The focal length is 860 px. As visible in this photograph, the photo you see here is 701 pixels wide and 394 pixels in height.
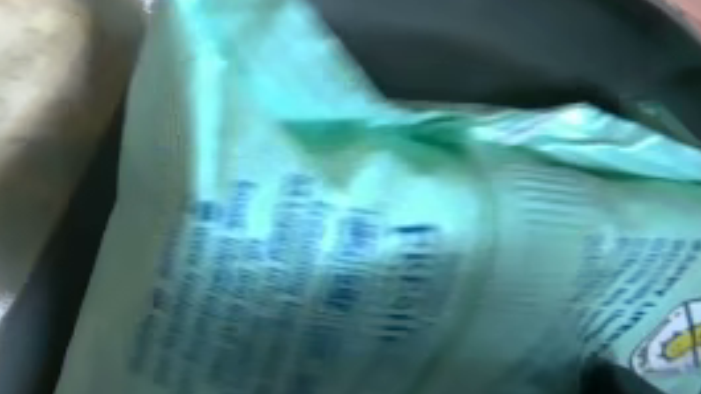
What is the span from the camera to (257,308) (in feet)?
0.266

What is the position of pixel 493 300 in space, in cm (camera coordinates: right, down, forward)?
(1.3, 1.0, 8.9)

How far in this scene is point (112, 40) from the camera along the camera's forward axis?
0.082 meters

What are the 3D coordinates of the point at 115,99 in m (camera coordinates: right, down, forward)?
(-0.024, -0.010, 0.084)

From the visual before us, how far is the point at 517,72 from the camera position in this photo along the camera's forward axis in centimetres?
10.8

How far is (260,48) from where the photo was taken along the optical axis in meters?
0.083

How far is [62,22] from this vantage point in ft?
0.260

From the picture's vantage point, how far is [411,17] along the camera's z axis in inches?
3.99

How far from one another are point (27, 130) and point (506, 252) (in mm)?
48

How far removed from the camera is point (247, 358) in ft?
0.269

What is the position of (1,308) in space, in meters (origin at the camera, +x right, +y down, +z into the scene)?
(-0.036, 0.012, 0.085)

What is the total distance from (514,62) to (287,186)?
0.041 meters

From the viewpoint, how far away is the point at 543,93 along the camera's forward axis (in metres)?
0.111

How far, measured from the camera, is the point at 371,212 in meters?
0.082
